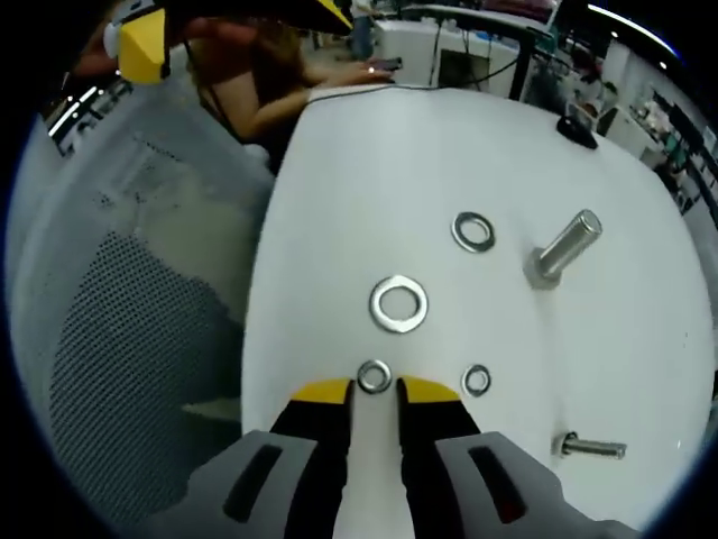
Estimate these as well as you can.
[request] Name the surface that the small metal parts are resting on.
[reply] A white tabletop
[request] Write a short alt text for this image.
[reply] A gripper with yellow-tipped fingers reaches toward metal washers and bolts on a white table.
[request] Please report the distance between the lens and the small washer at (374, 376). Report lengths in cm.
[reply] 12.6
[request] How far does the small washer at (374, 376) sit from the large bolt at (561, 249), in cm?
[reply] 14.0
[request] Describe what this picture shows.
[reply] A fisheye view from a gripper shows four metal washers and two bolts on a white table, with a mesh-backed chair to the left and people in a busy room behind.
